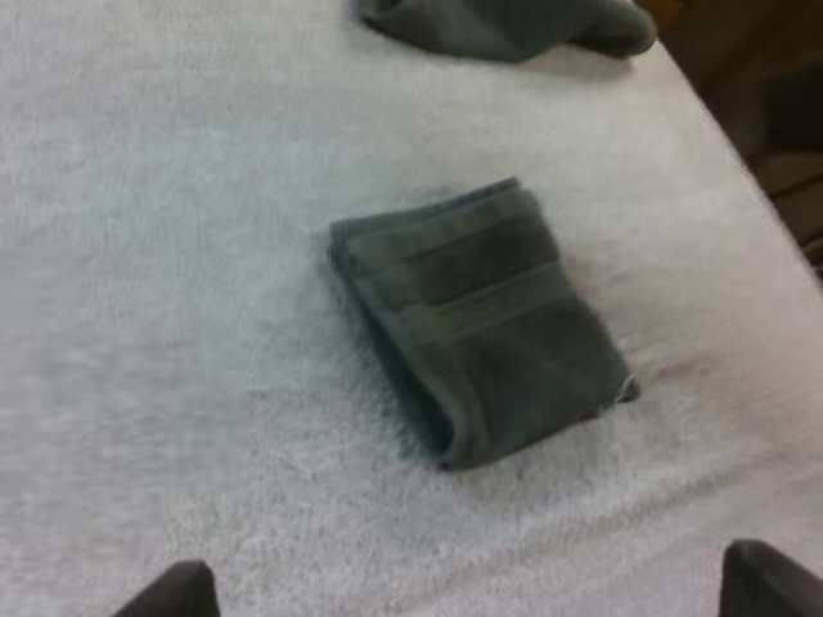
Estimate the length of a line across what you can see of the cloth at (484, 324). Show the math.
Actual size ≈ 12.5 cm
Endpoints: (428, 207), (539, 438)
Size in pixels = √((539 - 428)² + (438 - 207)²) = 256 px
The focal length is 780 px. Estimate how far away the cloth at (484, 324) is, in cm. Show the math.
Depth = focal length × actual size / size in pixels = 780 × 12.5 / 256 = 38.1 cm
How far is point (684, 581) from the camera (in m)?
0.375
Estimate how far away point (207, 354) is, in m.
0.305
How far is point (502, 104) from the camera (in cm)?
45.5
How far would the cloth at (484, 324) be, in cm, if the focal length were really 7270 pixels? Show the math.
Depth = focal length × actual size / size in pixels = 7270 × 12.5 / 256 = 355.0 cm
